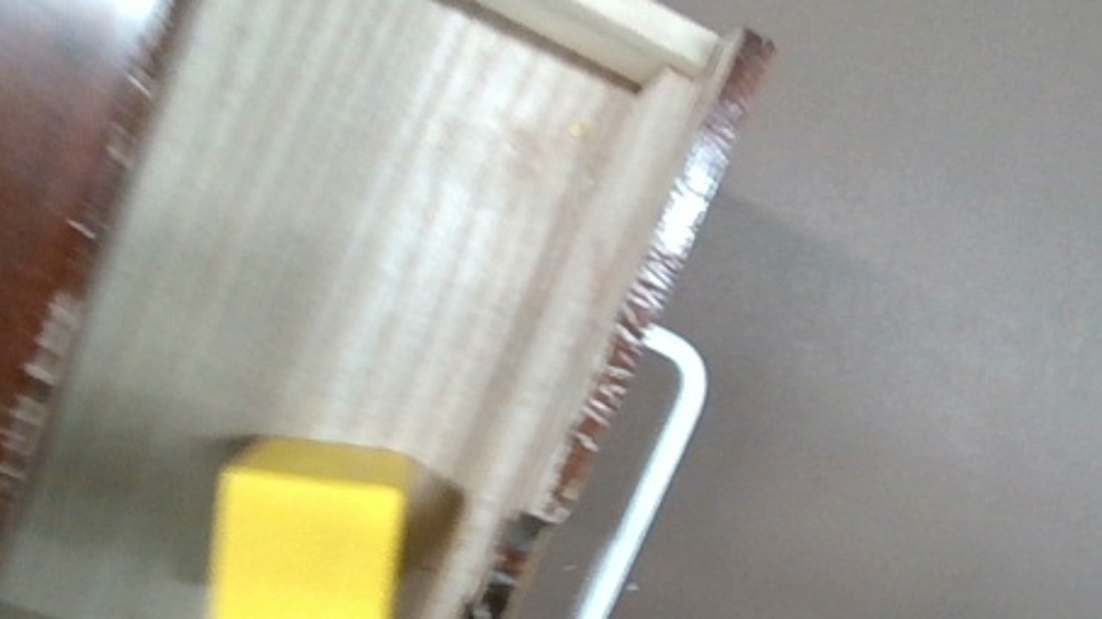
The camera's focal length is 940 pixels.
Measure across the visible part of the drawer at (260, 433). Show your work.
Real span ≈ 13.0 cm
Endpoints: (42, 341), (505, 536)
Span in the image = √((505 - 42)² + (536 - 341)²) = 502 px
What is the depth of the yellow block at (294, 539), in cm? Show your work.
Real span ≈ 5.2 cm
Endpoints: (214, 531), (402, 550)
Span in the image = √((402 - 214)² + (550 - 531)²) = 189 px
Distance = focal length × real span / span in the image = 940 × 5.2 / 189 = 25.9 cm
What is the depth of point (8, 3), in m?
0.20
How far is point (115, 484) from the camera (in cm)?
30.1
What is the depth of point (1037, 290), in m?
0.46
